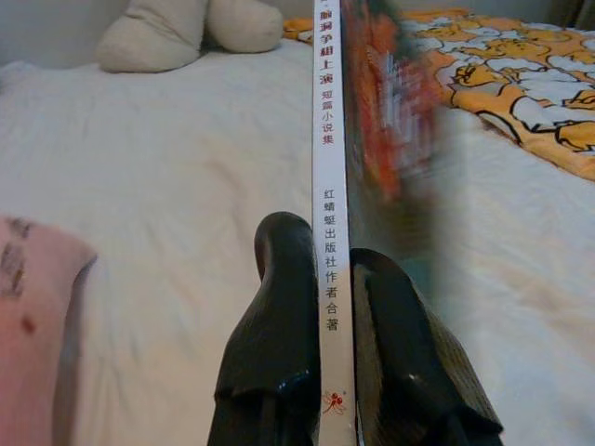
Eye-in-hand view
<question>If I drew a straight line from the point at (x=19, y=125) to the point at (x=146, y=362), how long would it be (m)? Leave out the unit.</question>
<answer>0.579</answer>
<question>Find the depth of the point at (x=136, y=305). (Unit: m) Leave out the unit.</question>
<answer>0.325</answer>
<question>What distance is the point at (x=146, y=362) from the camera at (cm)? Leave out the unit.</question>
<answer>28.0</answer>
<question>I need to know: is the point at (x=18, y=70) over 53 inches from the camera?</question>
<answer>nope</answer>
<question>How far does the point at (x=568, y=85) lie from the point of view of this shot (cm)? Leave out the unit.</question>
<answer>74.1</answer>
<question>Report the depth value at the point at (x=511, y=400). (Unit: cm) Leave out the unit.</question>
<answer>26.1</answer>
